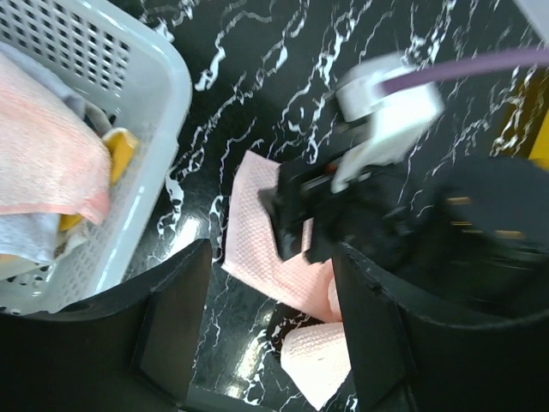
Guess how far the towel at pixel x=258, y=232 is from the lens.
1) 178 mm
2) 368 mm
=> 2
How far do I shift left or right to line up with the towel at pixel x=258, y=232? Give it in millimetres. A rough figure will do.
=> 18 mm left.
